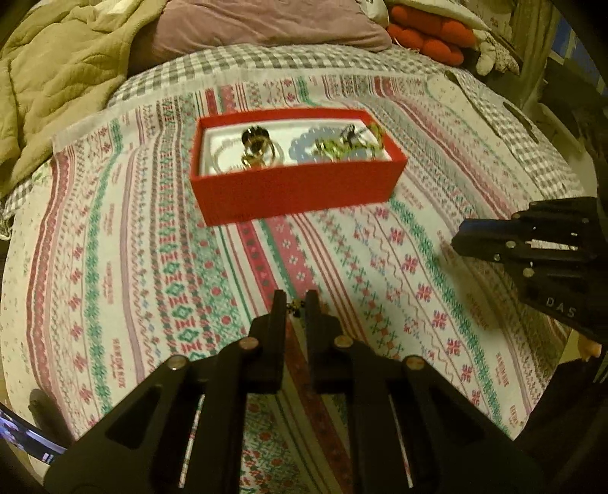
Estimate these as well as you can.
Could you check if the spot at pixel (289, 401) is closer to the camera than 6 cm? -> no
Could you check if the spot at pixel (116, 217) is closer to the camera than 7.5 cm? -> no
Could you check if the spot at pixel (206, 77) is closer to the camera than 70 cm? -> yes
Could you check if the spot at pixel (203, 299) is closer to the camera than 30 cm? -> yes
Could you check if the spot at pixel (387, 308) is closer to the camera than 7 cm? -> no
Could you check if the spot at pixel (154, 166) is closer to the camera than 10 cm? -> no
